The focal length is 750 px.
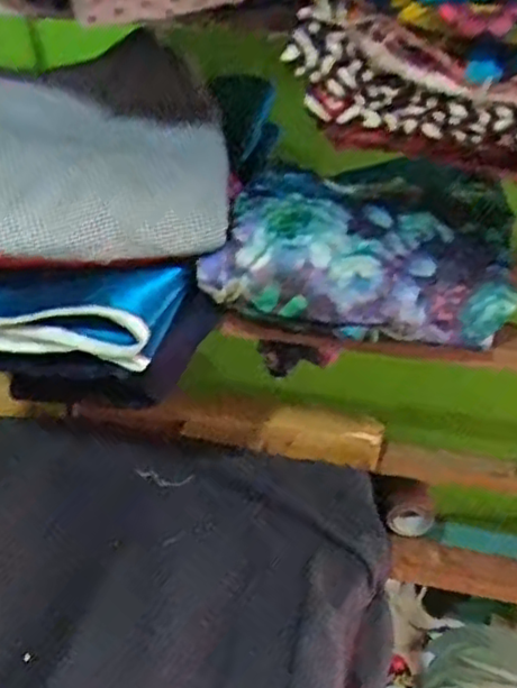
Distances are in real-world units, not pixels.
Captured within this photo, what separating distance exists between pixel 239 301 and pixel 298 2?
18.6 cm

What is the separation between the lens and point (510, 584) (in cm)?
65.1

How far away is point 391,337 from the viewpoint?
520 millimetres

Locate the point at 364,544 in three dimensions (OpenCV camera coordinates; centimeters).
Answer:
(9.4, 17.7, 64.4)

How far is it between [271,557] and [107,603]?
144 millimetres

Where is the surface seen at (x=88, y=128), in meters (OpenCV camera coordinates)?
(-0.132, -0.165, 0.598)

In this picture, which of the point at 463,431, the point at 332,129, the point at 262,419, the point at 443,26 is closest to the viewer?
the point at 443,26

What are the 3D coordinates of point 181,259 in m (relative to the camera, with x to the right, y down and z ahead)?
(-0.054, -0.058, 0.533)

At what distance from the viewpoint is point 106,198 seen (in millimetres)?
524

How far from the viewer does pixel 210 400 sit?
31.37 inches

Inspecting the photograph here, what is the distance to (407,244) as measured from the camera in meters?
0.52

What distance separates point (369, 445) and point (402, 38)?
1.467ft

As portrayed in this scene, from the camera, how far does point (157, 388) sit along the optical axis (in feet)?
1.94

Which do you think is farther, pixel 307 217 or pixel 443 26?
pixel 307 217

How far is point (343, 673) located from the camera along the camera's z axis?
56.8 centimetres

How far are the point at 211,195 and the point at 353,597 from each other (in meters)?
0.34

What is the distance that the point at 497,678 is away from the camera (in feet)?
2.52

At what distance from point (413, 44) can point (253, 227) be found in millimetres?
162

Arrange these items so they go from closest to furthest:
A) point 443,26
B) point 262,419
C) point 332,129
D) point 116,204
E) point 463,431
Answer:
point 443,26 < point 332,129 < point 116,204 < point 262,419 < point 463,431

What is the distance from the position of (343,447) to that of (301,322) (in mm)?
288

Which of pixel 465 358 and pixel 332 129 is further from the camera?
pixel 465 358

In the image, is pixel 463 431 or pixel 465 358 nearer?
pixel 465 358

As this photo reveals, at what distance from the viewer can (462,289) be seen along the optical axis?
0.50 metres
